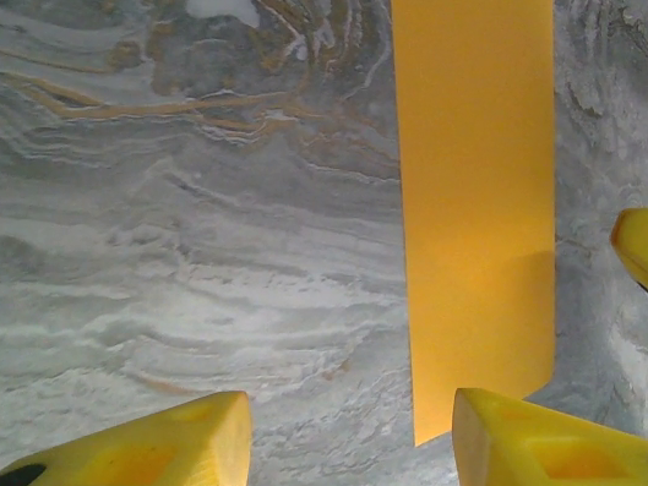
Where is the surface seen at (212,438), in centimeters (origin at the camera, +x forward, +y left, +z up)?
(7.2, 1.6, -2.9)

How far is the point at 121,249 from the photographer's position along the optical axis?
0.13 meters

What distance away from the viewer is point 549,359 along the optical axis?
26.0 centimetres

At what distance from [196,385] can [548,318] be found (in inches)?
7.59

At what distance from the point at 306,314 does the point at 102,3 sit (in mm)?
107

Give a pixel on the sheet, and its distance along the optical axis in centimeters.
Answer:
(478, 186), 20.9 centimeters

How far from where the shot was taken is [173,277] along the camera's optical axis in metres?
0.14

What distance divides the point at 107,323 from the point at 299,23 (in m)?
0.10

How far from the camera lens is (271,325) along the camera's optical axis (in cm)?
15.7

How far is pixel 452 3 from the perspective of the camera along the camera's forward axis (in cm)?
18.7

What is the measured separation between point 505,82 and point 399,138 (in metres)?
0.07

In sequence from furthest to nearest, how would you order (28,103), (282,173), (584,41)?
1. (584,41)
2. (282,173)
3. (28,103)

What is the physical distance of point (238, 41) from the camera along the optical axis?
140mm

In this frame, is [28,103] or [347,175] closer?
[28,103]

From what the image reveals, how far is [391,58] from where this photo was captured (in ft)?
0.57

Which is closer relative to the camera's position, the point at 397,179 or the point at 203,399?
the point at 203,399

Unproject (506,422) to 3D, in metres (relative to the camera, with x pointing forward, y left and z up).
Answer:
(0.074, -0.028, -0.028)

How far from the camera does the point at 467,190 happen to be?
8.06 inches
